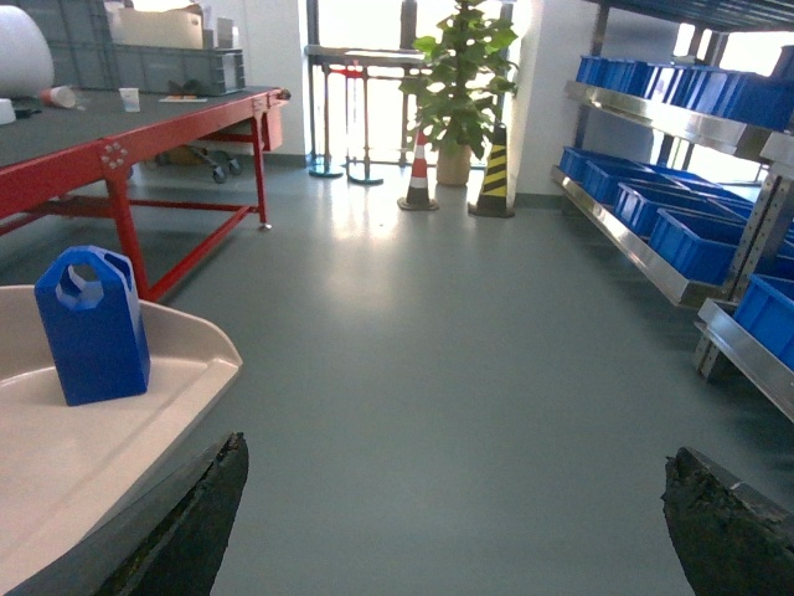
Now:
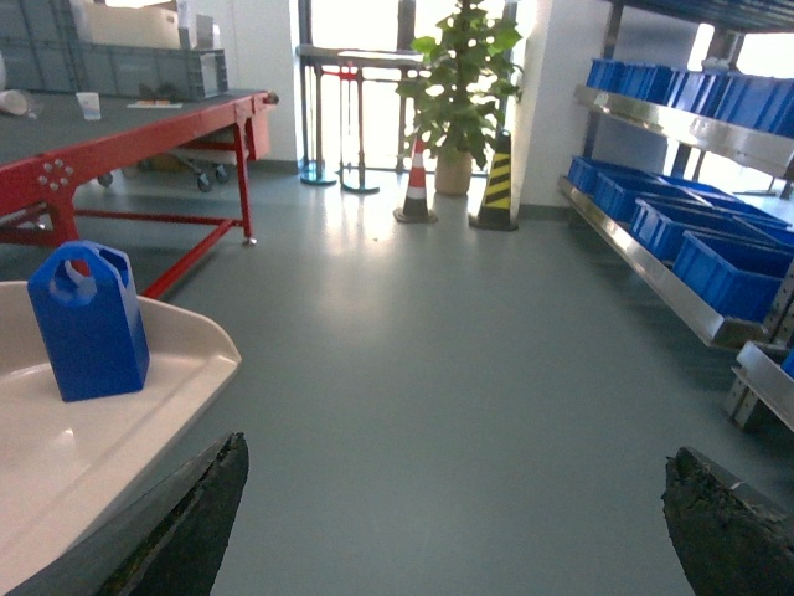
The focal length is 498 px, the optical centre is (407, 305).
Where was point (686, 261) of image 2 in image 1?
[660, 234]
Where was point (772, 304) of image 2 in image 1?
[729, 267]
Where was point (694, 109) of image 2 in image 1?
[665, 100]
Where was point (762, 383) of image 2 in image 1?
[719, 332]
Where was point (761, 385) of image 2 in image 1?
[718, 334]
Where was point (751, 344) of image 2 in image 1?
[710, 300]
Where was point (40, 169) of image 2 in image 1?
[102, 150]
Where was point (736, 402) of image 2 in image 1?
[701, 357]
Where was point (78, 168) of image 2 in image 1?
[130, 150]
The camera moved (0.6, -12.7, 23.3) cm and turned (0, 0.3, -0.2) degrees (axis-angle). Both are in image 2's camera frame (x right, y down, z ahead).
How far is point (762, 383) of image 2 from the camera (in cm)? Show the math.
In image 1: (719, 332)
Lens distortion: small
With the camera's turn undone = (719, 332) rotated by (0, -0.3, 0.2) degrees = (715, 333)
Disparity in y = 333 - 383 = -50 px
Pixels from centre = 333 - 305 = 28 px
Depth = (focal length × move down - pixels from centre × move ahead) / disparity = (498 × (-12.7) - 28 × 23.3) / (-50) = (-6324.6 - 652.4) / (-50) = -6977 / (-50) = 139.5 cm
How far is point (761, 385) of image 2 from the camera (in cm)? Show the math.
In image 1: (718, 334)
Lens distortion: small
With the camera's turn undone = (718, 334) rotated by (0, -0.3, 0.2) degrees = (714, 335)
Disparity in y = 335 - 385 = -50 px
Pixels from centre = 335 - 305 = 30 px
Depth = (focal length × move down - pixels from centre × move ahead) / disparity = (498 × (-12.7) - 30 × 23.3) / (-50) = (-6324.6 - 699) / (-50) = -7023.6 / (-50) = 140.5 cm
